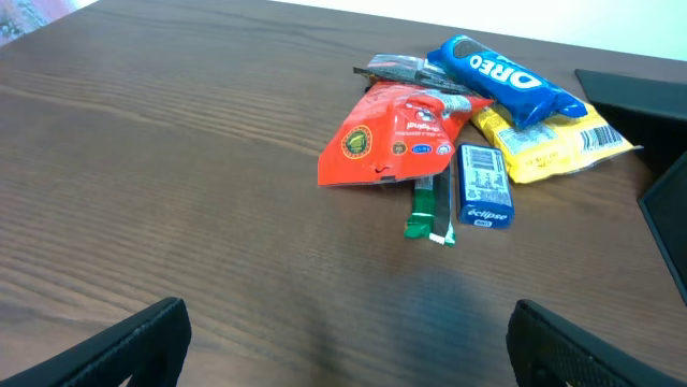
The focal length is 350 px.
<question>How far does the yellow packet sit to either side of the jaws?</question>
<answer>17.7 cm right</answer>
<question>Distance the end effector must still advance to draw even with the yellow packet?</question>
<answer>21.5 cm</answer>
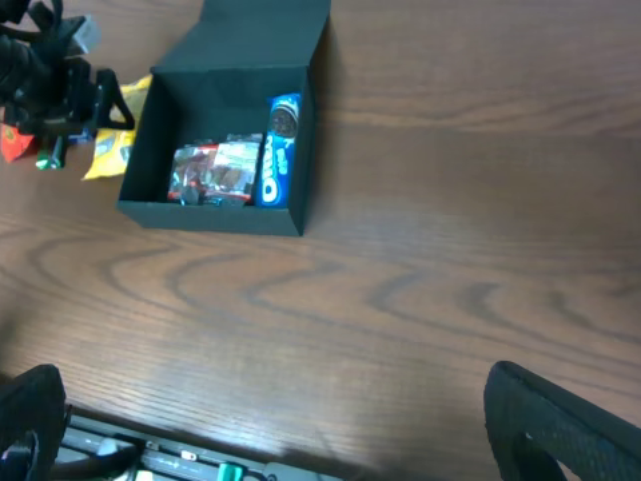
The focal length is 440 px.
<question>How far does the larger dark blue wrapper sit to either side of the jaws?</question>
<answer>0.7 cm right</answer>
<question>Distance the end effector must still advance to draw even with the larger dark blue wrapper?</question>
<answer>40.9 cm</answer>
